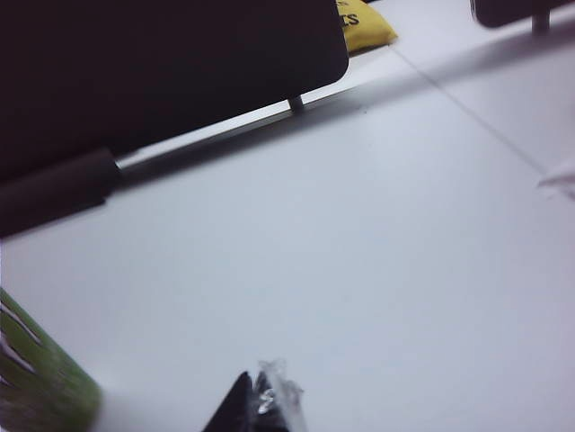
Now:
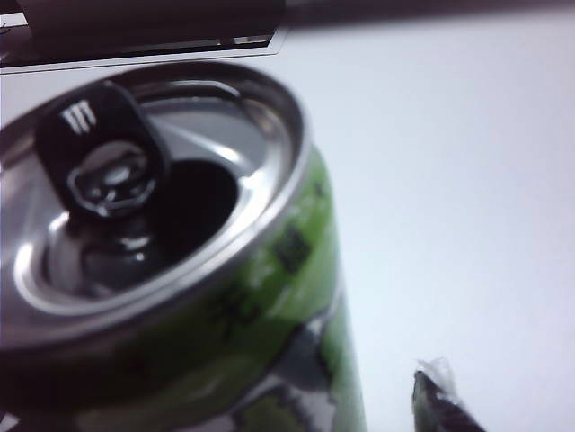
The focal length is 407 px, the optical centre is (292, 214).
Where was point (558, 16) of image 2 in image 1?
[268, 144]
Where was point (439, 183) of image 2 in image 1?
[176, 256]
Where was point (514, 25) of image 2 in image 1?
[244, 156]
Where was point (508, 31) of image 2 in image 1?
[239, 160]
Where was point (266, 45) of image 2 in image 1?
[104, 203]
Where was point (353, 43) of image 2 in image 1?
[156, 188]
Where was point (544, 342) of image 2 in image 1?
[195, 313]
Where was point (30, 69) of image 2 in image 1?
out of view
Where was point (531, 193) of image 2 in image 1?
[216, 247]
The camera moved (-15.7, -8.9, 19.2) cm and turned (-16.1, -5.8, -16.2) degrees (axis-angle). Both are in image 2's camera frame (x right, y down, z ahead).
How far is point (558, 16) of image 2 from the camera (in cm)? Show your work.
In image 1: (268, 144)
Lens distortion: small
Corrected for the turn = (268, 144) rotated by (16.1, 5.8, 16.2) degrees = (348, 20)
Parallax in x = 348 - 558 = -210 px
Pixels from centre = 348 - 292 = 56 px
Depth = (focal length * move right - pixels from centre * move ahead) / parallax = (407 * (-15.7) - 56 * 19.2) / (-210) = (-6389.9 - 1075.2) / (-210) = -7465.1 / (-210) = 35.5 cm
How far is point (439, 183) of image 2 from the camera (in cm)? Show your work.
In image 1: (176, 256)
Lens distortion: small
Corrected for the turn = (176, 256) rotated by (16.1, 5.8, 16.2) degrees = (226, 114)
Parallax in x = 226 - 439 = -213 px
Pixels from centre = 226 - 292 = -66 px
Depth = (focal length * move right - pixels from centre * move ahead) / parallax = (407 * (-15.7) - (-66) * 19.2) / (-213) = (-6389.9 - (-1267.2)) / (-213) = -5122.7 / (-213) = 24.1 cm
